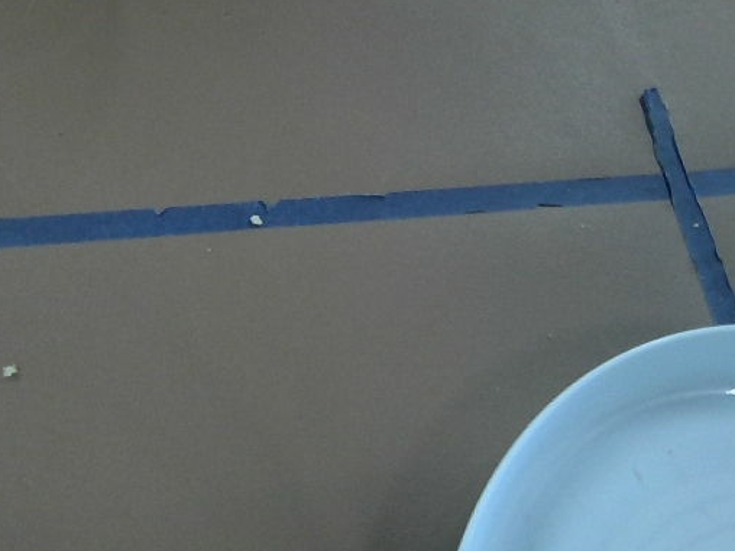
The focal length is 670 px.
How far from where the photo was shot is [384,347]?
0.635 feet

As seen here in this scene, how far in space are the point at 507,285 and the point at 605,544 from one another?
0.077 meters

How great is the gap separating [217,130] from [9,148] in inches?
2.53

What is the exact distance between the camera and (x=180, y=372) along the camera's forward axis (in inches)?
7.33

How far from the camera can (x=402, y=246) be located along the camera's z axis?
0.208 metres

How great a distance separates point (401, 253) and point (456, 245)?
0.018 metres

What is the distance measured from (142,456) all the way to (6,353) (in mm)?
48

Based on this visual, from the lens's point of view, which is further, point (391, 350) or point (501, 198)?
point (501, 198)

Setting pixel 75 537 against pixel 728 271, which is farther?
pixel 728 271

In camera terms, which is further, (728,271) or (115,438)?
(728,271)

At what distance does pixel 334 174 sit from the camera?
8.57 inches

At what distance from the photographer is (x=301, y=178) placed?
0.708ft

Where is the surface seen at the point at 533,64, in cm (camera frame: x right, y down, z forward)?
(6.0, -7.6, 24.4)

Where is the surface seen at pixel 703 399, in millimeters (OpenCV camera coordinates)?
(94, 35, 186)

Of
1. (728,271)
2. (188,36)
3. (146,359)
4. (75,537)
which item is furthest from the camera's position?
(188,36)

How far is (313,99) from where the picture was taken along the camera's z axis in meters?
0.230

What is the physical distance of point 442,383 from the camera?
190mm

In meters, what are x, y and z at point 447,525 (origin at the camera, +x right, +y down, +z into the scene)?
(0.021, 0.065, 0.174)

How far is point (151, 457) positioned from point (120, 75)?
128 millimetres

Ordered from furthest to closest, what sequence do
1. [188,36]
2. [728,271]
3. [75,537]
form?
[188,36] → [728,271] → [75,537]

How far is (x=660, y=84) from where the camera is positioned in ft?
0.805

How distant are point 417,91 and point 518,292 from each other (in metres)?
0.081

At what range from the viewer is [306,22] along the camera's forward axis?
244 mm
